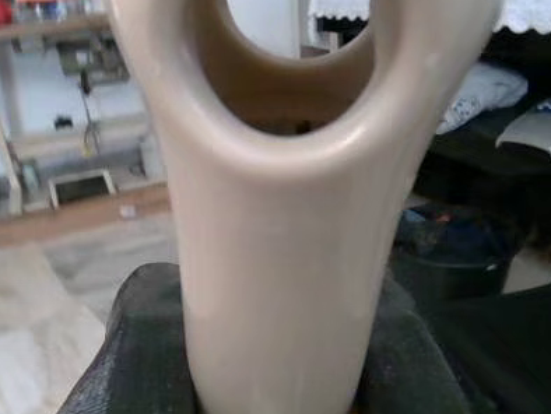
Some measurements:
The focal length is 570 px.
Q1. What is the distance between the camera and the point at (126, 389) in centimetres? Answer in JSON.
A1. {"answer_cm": 6.2}

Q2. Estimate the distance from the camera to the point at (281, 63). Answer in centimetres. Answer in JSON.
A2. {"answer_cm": 6.7}

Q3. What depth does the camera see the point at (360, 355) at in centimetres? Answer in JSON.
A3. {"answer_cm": 6.3}

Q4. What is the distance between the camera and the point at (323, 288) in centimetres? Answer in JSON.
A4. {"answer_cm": 5.6}

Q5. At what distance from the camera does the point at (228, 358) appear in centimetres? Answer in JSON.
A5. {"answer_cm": 5.9}

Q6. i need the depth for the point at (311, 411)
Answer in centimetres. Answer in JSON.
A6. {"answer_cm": 6.2}

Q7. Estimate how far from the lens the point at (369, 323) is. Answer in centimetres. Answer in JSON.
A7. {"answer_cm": 6.3}

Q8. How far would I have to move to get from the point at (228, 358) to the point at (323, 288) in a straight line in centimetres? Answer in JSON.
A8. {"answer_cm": 1.3}

